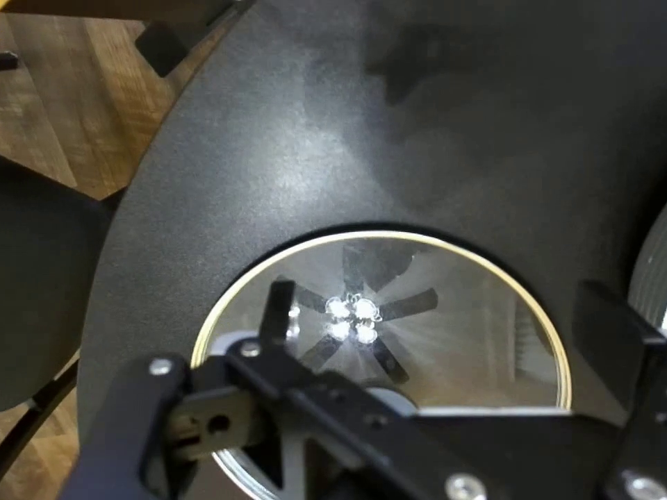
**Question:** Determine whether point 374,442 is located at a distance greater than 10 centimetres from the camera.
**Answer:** No.

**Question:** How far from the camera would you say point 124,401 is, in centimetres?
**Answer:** I'd estimate 9.7 centimetres.

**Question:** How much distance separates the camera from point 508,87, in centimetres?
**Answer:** Estimated at 28.6 centimetres.

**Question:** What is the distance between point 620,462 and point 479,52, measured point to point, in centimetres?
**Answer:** I get 25.4 centimetres.

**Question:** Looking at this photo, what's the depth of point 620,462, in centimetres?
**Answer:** Point 620,462 sits about 7.3 centimetres away.

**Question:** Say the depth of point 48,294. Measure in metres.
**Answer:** About 0.692 metres.

